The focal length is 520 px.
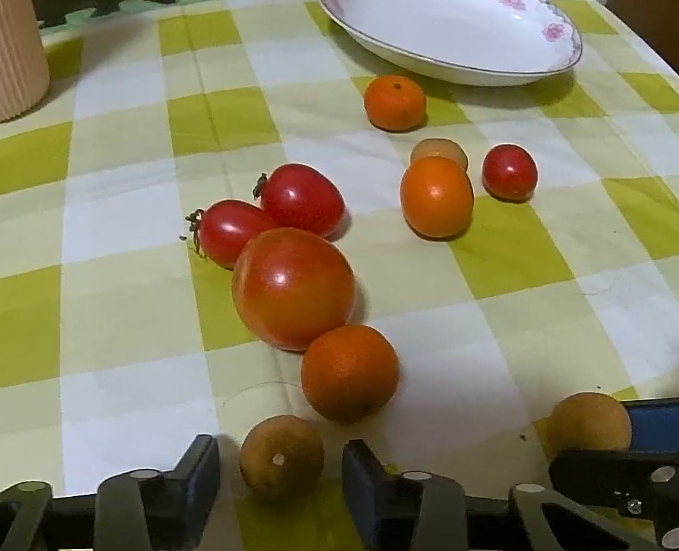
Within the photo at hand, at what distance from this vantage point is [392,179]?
0.255 metres

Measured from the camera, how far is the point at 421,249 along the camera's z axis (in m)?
0.230

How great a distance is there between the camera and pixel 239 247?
19.7 cm

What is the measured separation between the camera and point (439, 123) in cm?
28.8

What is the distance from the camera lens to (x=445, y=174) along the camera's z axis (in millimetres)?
220

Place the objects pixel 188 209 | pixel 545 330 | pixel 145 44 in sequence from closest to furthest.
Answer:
pixel 545 330 → pixel 188 209 → pixel 145 44

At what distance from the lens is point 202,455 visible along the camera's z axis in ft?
0.415

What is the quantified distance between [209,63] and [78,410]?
0.780 feet

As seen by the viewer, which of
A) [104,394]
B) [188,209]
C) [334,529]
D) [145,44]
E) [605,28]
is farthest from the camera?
[605,28]

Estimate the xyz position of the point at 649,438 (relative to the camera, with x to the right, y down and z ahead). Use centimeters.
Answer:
(11.0, 5.3, 15.2)

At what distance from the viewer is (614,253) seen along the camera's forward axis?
241 mm

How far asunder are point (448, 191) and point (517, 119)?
12.0cm

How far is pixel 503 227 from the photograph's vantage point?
0.798ft

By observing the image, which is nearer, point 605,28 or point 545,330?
point 545,330

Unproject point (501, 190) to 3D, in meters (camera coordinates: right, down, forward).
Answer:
(0.080, -0.043, 0.247)

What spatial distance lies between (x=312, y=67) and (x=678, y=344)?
263 millimetres

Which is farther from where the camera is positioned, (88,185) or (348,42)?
(348,42)

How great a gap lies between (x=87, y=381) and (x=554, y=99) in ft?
1.066

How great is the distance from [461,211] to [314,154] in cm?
8.4

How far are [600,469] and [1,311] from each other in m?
0.232

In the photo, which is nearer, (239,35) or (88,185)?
(88,185)

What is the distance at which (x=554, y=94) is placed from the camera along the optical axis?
32.4 centimetres

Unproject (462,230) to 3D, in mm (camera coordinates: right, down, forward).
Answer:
(55, -21, 230)
